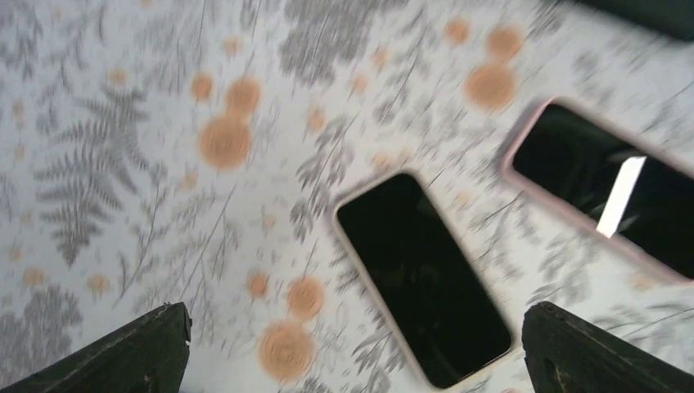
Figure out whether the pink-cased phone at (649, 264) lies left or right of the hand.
Right
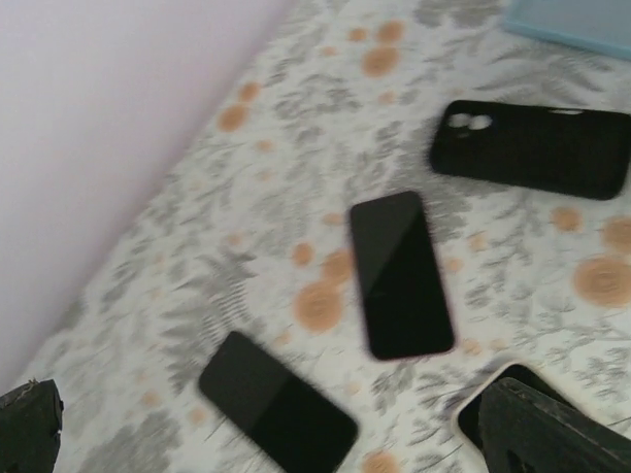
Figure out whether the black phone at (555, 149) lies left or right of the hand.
Right
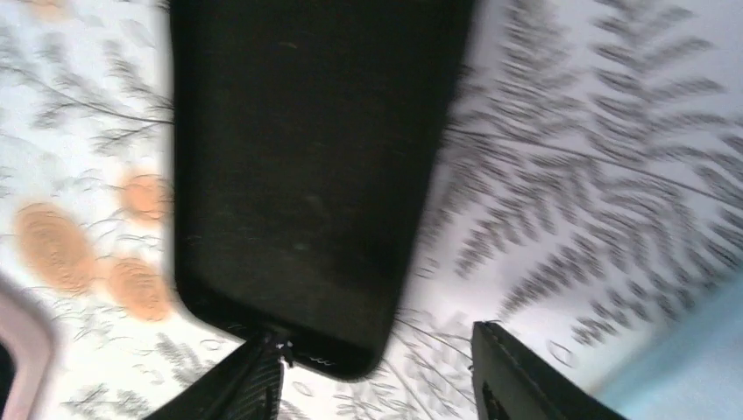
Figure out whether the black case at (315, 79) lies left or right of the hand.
Left
